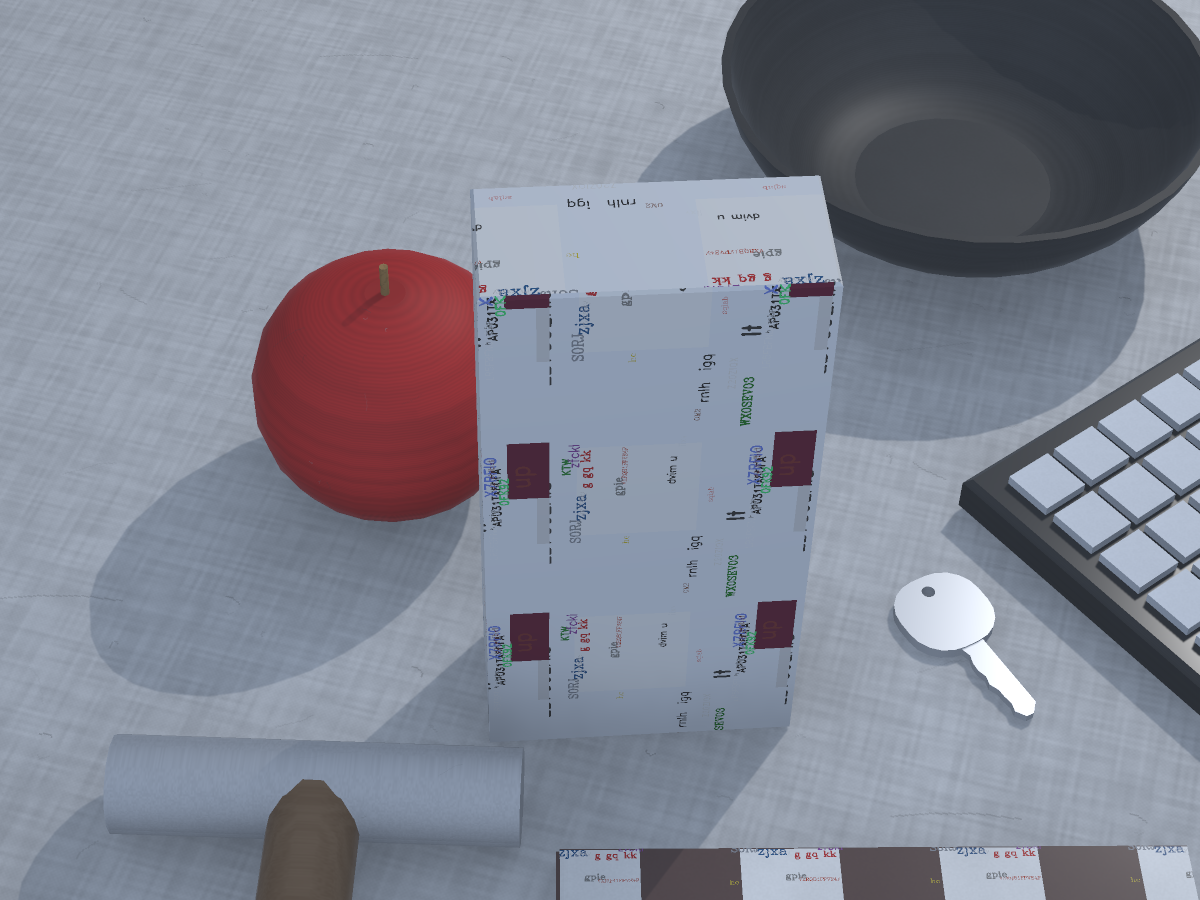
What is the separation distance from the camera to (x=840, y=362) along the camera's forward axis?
79.0 centimetres

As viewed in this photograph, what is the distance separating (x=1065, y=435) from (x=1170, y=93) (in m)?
0.151

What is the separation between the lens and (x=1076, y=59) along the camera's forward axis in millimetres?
863

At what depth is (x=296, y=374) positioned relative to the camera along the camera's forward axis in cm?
69.4

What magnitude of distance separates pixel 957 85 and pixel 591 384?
0.340 meters

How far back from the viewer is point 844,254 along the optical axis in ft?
2.705

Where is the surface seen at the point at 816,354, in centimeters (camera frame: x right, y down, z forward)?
(5.1, -2.3, 58.0)

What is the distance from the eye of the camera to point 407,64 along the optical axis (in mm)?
890

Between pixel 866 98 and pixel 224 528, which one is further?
pixel 866 98

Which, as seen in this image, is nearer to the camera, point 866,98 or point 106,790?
point 106,790

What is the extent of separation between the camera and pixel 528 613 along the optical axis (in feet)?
2.111

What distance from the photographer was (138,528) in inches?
29.01

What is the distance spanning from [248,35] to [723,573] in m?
0.360

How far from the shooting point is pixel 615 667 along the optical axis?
0.663 metres

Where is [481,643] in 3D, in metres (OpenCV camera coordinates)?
(-0.034, 0.056, 0.709)

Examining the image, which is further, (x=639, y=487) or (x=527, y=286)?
(x=639, y=487)

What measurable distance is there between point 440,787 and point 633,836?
57 millimetres
